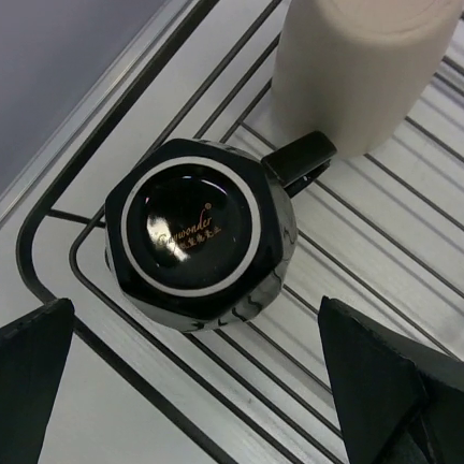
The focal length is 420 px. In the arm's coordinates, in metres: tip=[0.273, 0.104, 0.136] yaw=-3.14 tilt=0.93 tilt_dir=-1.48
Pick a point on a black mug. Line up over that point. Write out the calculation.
Black mug: at (202, 222)
Spot straight below the gripper: (192, 330)
Gap right in the image ≈ 0.005 m
Gap up in the image ≈ 0.036 m
Image right, in the arm's axes = (cos(yaw), sin(yaw)) = (cos(-3.14), sin(-3.14)) = (-1.000, -0.002)
Image up, in the arm's axes = (-sin(yaw), cos(yaw)) = (0.002, -1.000)
Move = gap right · image right + gap up · image up = 0.005 · (-1.000, -0.002) + 0.036 · (0.002, -1.000) = (-0.005, -0.036) m
New position = tip + move = (0.273, 0.104) + (-0.005, -0.036) = (0.268, 0.068) m
Length of the move = √((-0.005)² + (-0.036)²) = 0.036 m
Lined up before moving (within 0.02 m)? 0.036 ≥ 0.02, so no
